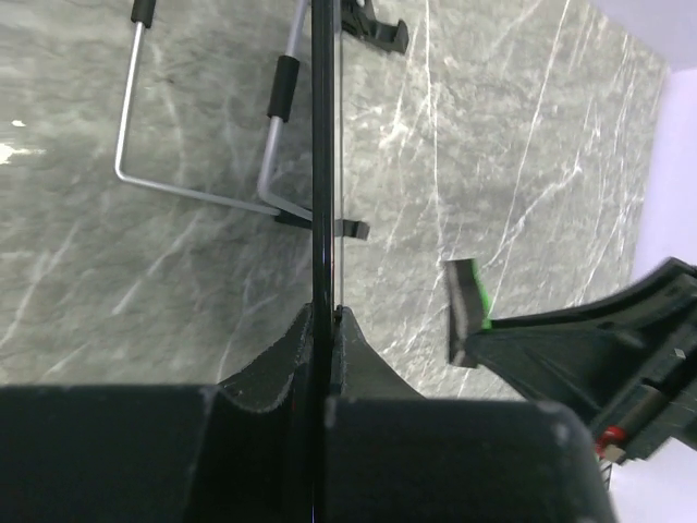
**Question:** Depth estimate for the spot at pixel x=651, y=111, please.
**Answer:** 67.2 cm

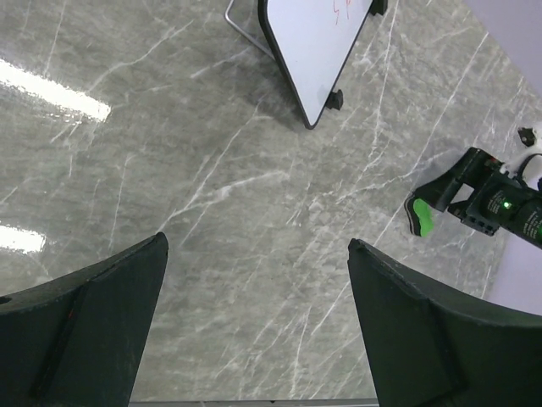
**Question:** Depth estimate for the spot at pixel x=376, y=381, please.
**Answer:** 11.0 cm

